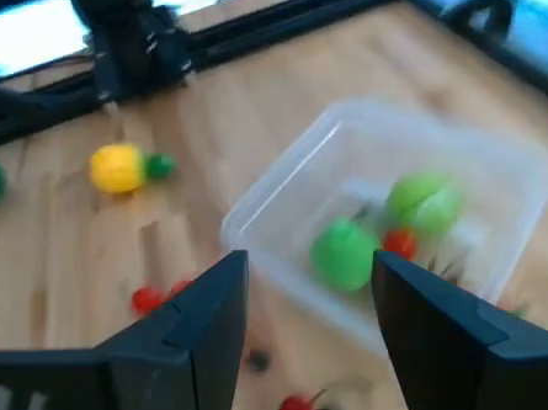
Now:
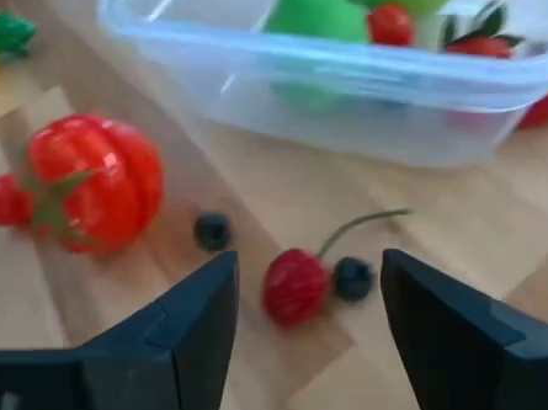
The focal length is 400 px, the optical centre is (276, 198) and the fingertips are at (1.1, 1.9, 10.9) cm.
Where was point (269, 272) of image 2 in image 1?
[280, 409]
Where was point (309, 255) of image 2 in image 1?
[304, 401]
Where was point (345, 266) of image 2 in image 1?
out of view
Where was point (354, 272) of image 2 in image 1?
out of view
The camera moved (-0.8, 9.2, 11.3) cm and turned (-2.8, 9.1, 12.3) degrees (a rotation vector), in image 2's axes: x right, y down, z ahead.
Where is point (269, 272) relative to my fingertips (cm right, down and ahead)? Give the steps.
Same point in image 1: (280, 409)
Lens distortion: small
Without the rotation = (280, 409) rotated by (2.8, -9.1, -12.3) degrees = (259, 386)
Disparity in y = 386 - 272 = 114 px
Pixels from centre = 386 - 198 = 188 px
Depth = (focal length · move down - pixels from centre · move ahead) / disparity = (400 · 9.2 - 188 · 11.3) / 114 = (3680 - 2124.4) / 114 = 1555.6 / 114 = 13.6 cm
Right of the camera = (x - centre x) · depth / focal length = (269 - 276) · 13.6 / 400 = -0.2 cm
Down from the camera = (y - centre y) · depth / focal length = (272 - 198) · 13.6 / 400 = 2.5 cm
From the fingertips = (right, down, depth) - fingertips = (-0.2, 2.5, 13.6) - (1.1, 1.9, 10.9) = (-1.3, 0.6, 2.7) cm
Would closing now pinch that exact spot? no
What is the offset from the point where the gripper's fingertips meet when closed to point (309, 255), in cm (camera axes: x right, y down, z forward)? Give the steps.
Same point in image 1: (304, 401)
Lens distortion: small
Without the rotation = (304, 401) rotated by (2.8, -9.1, -12.3) degrees = (280, 372)
Disparity in y = 372 - 255 = 117 px
Pixels from centre = 372 - 198 = 174 px
Depth = (focal length · move down - pixels from centre · move ahead) / disparity = (400 · 9.2 - 174 · 11.3) / 117 = (3680 - 1966.2) / 117 = 1713.8 / 117 = 14.6 cm
Right of the camera = (x - centre x) · depth / focal length = (309 - 276) · 14.6 / 400 = 1.2 cm
Down from the camera = (y - centre y) · depth / focal length = (255 - 198) · 14.6 / 400 = 2.1 cm
From the fingertips = (right, down, depth) - fingertips = (1.2, 2.1, 14.6) - (1.1, 1.9, 10.9) = (0.1, 0.2, 3.7) cm
Would closing now pinch that exact spot? no
